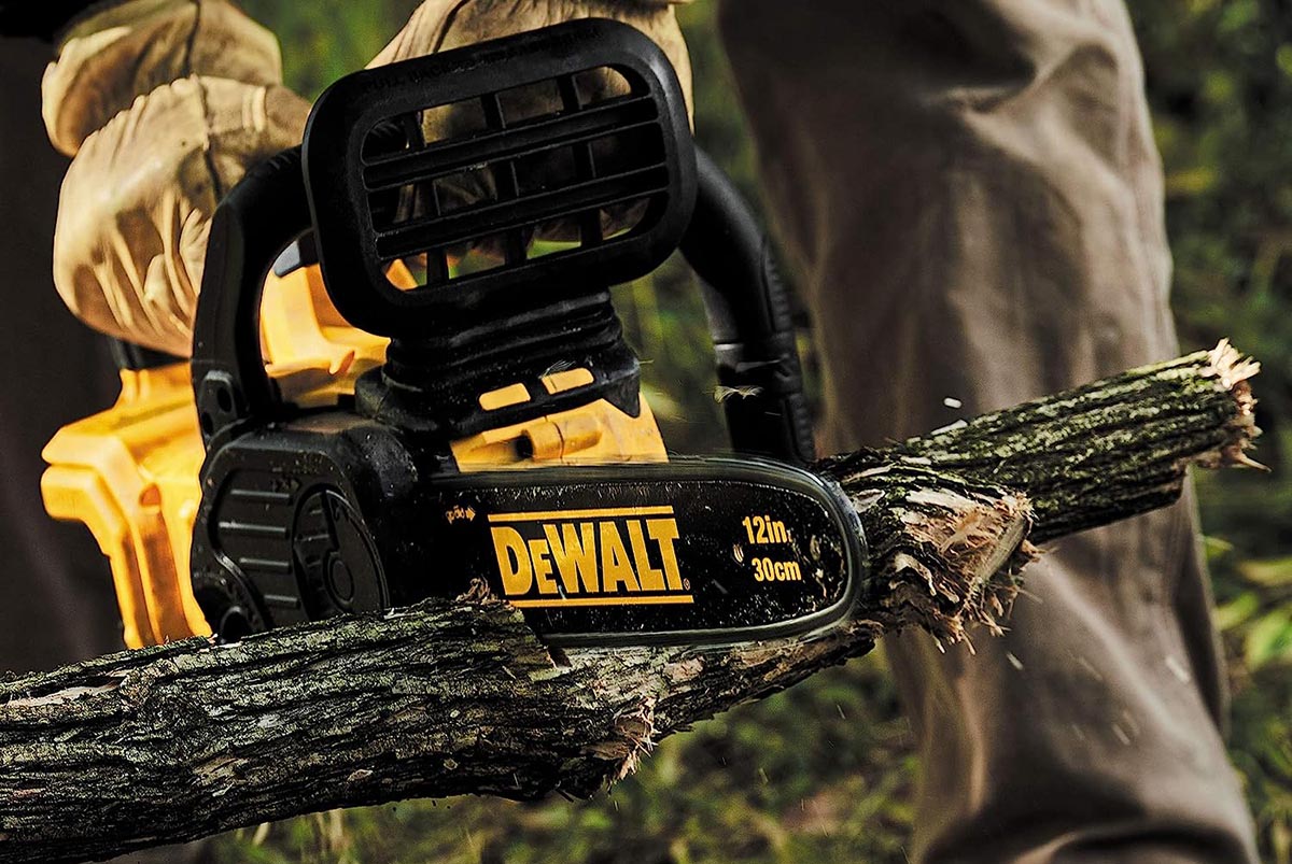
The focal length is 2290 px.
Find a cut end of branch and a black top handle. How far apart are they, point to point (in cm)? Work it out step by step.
Cut end of branch: pixel (958, 563), depth ≈ 95.5 cm
Black top handle: pixel (492, 294), depth ≈ 95.4 cm
Offset in the image plane ≈ 22.5 cm
Depth offset = 95.5 - 95.4 = 0.1 cm
Total distance = sqrt(offset in the image plane^2 + depth offset^2) = sqrt(22.5^2 + 0.1^2) = 22.5 cm
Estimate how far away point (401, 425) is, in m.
0.97
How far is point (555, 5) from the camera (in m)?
1.02
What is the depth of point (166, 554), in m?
1.14
